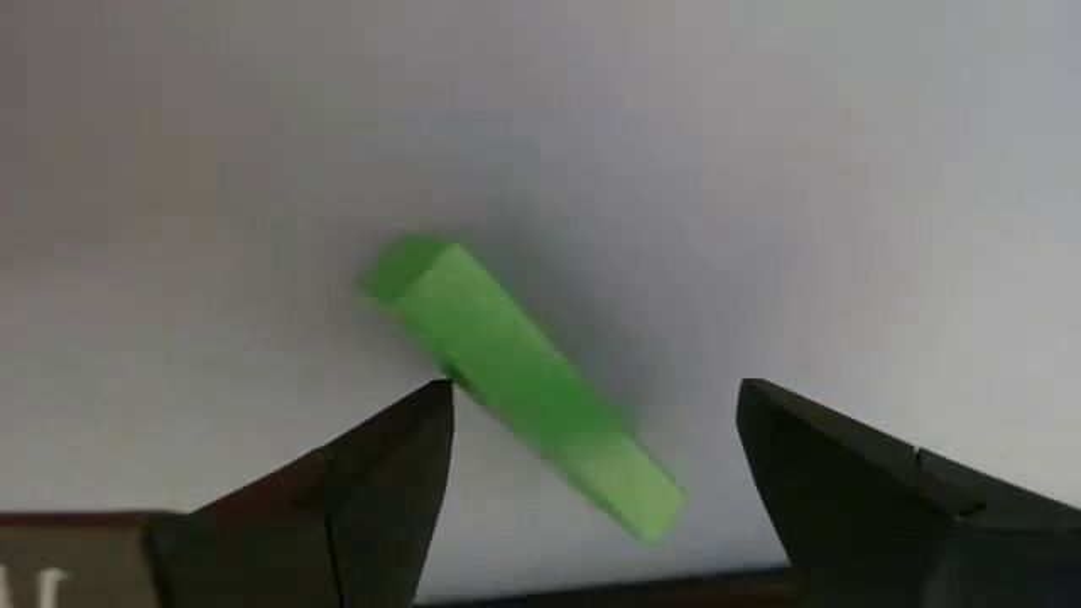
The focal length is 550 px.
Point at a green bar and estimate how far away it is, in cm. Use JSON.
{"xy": [514, 387], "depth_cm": 9.3}
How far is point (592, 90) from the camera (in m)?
0.085
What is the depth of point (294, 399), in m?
0.111
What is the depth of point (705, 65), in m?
0.085
